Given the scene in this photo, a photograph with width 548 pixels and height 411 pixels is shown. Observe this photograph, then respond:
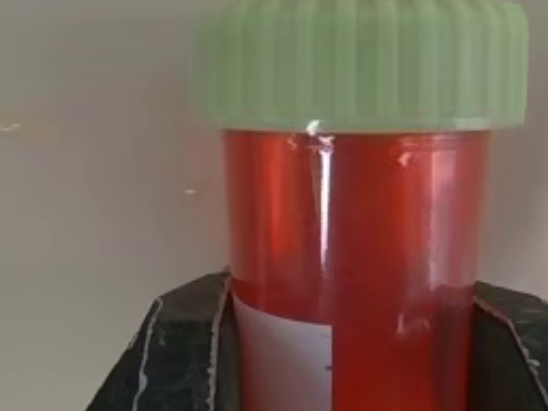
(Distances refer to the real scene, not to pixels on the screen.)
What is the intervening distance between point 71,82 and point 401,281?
5.4cm

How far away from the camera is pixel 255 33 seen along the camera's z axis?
0.256 ft

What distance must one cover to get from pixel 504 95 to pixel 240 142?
0.026 m

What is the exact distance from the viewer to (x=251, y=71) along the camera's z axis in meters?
0.079

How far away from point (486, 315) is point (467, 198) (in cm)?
1.2

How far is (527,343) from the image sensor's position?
0.256ft

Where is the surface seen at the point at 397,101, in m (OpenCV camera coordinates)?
(0.011, -0.009, 0.076)

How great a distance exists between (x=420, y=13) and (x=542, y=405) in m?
0.036

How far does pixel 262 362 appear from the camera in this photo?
0.275 ft

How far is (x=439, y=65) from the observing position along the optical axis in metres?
0.077

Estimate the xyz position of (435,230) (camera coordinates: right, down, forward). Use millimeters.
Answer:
(15, 2, 80)

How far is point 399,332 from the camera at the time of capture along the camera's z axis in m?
0.081

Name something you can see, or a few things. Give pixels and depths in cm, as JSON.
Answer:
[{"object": "red tube", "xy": [354, 341], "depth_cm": 8.0}]

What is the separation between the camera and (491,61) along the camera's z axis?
7.9 cm

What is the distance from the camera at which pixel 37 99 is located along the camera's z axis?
0.363 ft
